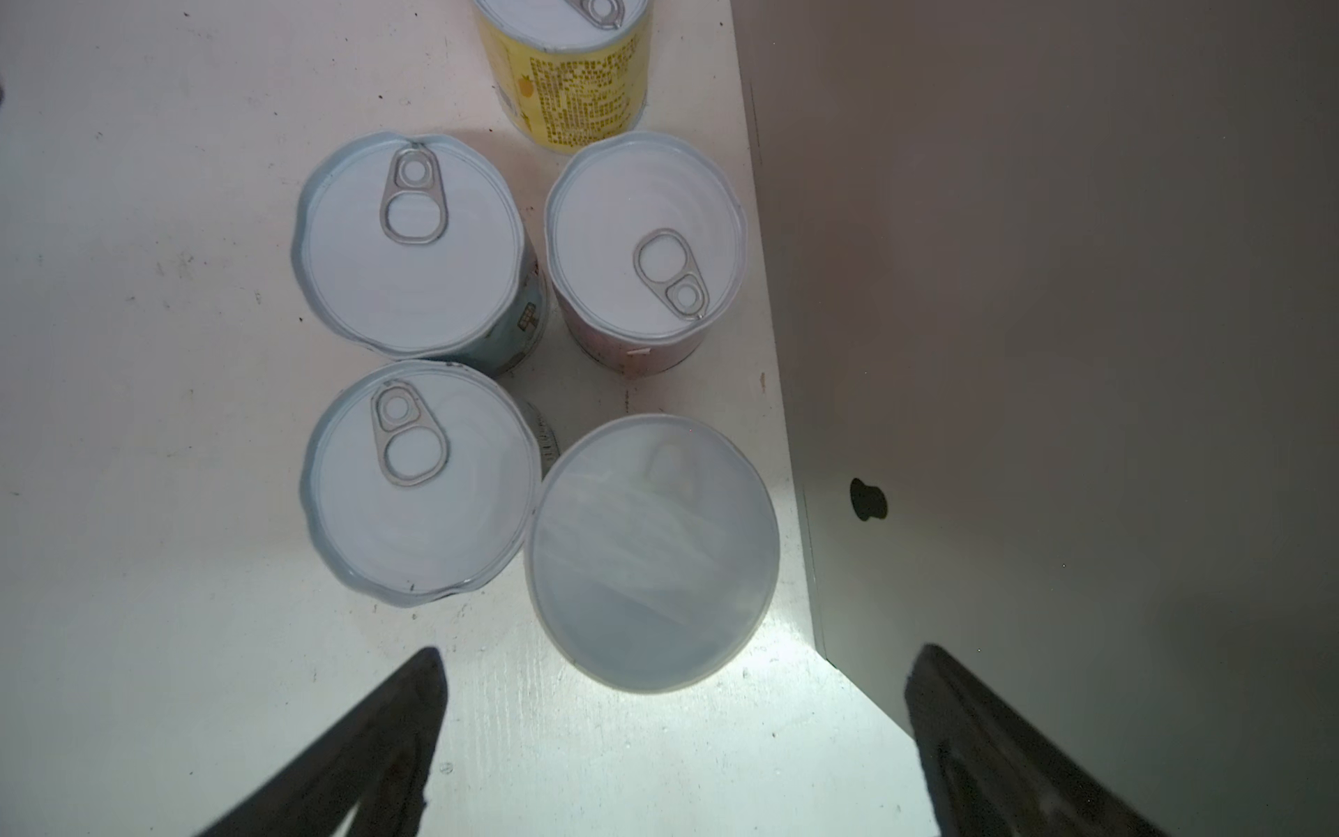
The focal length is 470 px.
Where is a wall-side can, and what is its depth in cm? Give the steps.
Location: (415, 266)
Opposite edges: (406, 359), (443, 135)
Apparent size = √((443 - 406)² + (359 - 135)²) = 227 px
Actual size ≈ 7.4 cm
Depth = focal length × actual size / apparent size = 470 × 7.4 / 227 = 15.3 cm
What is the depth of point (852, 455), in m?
0.17
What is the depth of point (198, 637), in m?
0.19
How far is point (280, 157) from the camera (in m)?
0.21
